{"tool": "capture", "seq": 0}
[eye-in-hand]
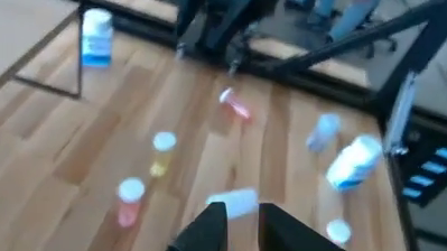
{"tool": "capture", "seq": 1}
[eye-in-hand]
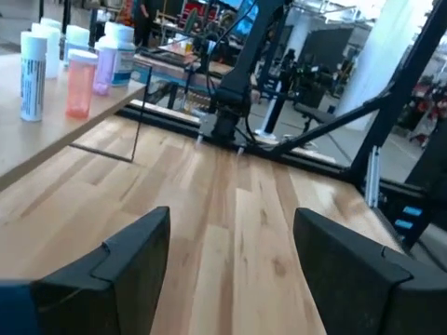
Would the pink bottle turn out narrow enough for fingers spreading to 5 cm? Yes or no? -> Yes.
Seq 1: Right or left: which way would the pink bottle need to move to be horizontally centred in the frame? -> right
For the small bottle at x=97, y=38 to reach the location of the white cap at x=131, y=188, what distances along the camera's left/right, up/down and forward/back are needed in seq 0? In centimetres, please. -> right 10.1 / down 22.3 / back 19.4
